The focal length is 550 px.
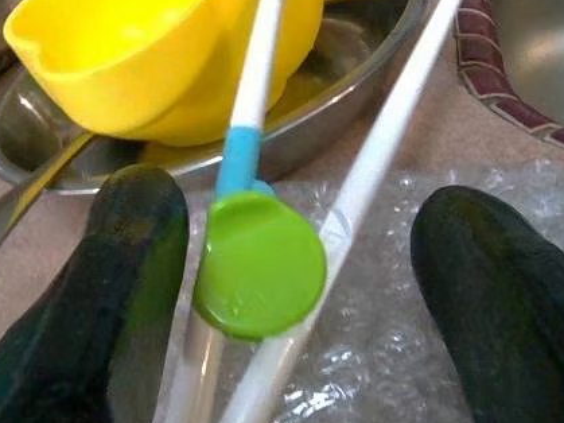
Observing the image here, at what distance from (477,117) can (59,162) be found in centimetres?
12.3

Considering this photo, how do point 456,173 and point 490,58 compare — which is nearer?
point 456,173

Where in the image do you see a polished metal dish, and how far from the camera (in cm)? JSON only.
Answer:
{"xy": [358, 80], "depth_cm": 14.4}

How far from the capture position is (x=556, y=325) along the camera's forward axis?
64 millimetres

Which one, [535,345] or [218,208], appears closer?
[535,345]

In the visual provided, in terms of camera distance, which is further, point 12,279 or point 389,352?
point 12,279

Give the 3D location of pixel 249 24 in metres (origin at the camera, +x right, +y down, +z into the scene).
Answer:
(-0.009, -0.051, 0.147)

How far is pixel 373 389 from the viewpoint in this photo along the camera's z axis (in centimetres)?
9.8

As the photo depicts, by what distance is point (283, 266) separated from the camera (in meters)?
0.10

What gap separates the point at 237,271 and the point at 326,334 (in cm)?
2.6

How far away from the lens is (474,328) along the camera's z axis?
0.270 ft

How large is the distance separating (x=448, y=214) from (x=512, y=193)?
0.04m

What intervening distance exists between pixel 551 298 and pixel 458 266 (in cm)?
2.0

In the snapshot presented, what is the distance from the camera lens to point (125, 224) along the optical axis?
3.21 inches

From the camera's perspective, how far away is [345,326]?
0.11 metres

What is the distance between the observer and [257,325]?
0.09 meters

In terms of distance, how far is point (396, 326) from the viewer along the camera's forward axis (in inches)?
4.12

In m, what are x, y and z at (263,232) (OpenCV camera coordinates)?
(-0.004, 0.004, 0.100)
